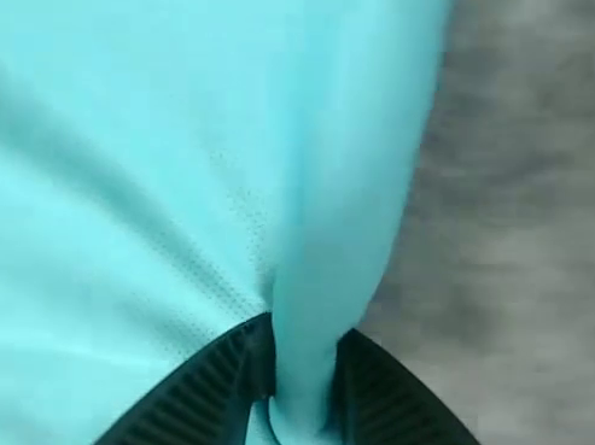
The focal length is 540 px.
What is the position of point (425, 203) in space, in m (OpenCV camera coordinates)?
(0.033, -0.005, 0.137)

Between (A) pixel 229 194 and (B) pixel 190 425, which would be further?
(A) pixel 229 194

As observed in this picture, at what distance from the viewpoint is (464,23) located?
0.386ft

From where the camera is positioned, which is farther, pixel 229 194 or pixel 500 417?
pixel 500 417

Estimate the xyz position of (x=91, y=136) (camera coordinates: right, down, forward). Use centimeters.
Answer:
(-4.8, -2.0, 13.2)

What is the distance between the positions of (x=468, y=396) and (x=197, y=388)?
0.315 feet

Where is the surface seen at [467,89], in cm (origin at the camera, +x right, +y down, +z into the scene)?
(3.9, -3.0, 12.4)

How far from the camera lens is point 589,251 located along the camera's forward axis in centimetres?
13.8

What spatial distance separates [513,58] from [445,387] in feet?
0.320

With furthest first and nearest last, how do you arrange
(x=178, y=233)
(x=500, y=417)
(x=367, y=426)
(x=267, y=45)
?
(x=500, y=417) > (x=178, y=233) > (x=267, y=45) > (x=367, y=426)

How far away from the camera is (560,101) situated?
0.123 meters

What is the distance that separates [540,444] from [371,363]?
0.097 metres

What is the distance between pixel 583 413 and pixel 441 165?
96mm

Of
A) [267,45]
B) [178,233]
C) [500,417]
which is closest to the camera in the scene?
[267,45]

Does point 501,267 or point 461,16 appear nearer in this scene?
point 461,16

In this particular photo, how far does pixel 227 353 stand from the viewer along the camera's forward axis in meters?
0.116

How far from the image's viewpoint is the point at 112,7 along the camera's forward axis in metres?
0.119

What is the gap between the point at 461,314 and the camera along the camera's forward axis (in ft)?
0.493

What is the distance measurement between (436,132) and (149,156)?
68mm

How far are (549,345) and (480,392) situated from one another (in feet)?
0.084

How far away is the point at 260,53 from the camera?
11.7 centimetres

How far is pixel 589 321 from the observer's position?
0.147 m

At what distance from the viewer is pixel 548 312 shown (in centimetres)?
14.7
